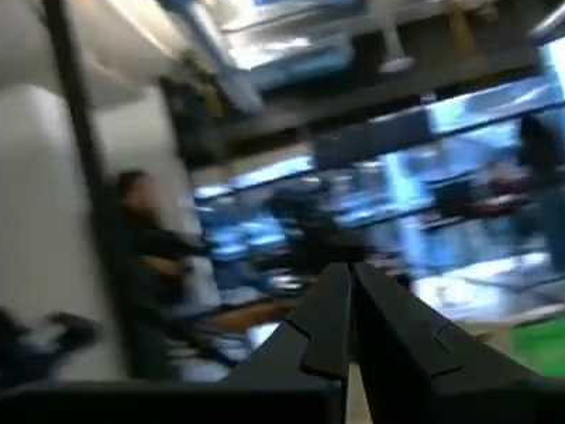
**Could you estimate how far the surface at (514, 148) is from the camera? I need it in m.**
3.733

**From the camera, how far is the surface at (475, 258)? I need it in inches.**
146.3

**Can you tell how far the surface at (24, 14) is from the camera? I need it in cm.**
270.6

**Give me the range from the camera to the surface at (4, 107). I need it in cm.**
327.1

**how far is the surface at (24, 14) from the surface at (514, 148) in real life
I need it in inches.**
141.7

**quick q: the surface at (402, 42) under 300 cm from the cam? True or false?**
False.

